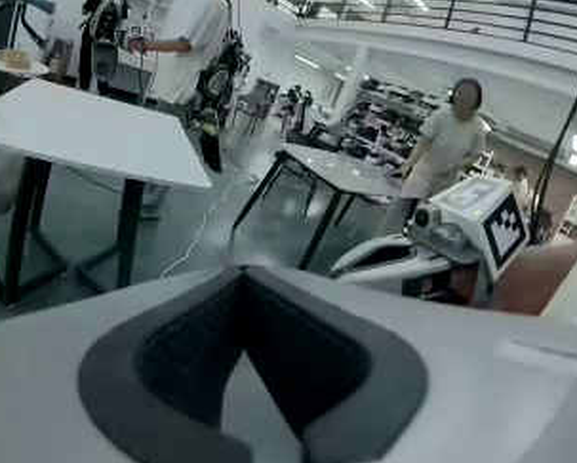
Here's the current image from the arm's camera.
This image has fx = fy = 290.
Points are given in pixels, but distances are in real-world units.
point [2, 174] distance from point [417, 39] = 5.23 m
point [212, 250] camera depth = 1.77 m
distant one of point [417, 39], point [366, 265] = Point [417, 39]
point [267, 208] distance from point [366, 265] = 2.28 m
